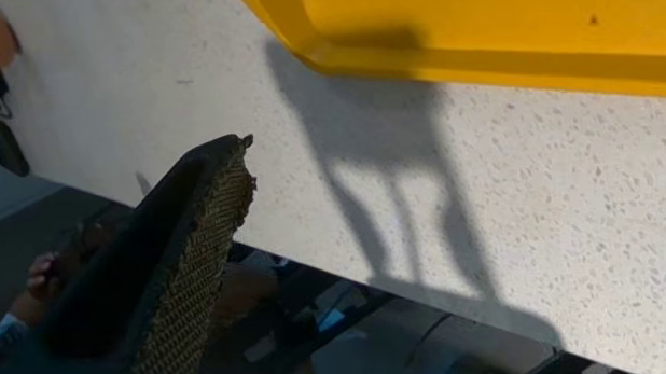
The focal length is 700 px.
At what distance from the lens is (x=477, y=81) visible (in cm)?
29.9

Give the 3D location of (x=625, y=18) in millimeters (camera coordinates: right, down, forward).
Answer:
(106, -61, 244)

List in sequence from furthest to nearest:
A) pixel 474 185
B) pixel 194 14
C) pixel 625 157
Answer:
pixel 194 14
pixel 474 185
pixel 625 157

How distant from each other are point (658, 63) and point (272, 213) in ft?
1.13

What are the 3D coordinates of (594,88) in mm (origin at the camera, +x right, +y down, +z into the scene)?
(99, -37, 255)

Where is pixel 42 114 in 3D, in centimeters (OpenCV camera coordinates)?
(-32.4, -8.0, 82.6)

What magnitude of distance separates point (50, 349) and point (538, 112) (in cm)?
25.2

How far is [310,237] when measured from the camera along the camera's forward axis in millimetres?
511

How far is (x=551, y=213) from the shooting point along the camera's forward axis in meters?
0.32

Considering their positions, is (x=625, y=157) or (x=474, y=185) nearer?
(x=625, y=157)

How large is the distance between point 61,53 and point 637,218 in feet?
1.87

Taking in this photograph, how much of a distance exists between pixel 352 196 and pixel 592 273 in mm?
171

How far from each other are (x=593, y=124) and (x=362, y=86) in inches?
5.55

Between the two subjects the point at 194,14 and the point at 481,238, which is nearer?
the point at 481,238

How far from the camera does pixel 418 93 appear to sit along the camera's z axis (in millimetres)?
351

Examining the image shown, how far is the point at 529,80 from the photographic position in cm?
27.5

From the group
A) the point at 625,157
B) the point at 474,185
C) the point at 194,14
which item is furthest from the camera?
the point at 194,14

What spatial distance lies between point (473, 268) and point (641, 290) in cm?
10.4

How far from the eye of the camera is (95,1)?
1.901 feet

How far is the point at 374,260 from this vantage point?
46.3 cm

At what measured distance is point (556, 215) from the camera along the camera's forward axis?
0.32 meters

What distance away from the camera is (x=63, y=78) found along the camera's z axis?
0.72m
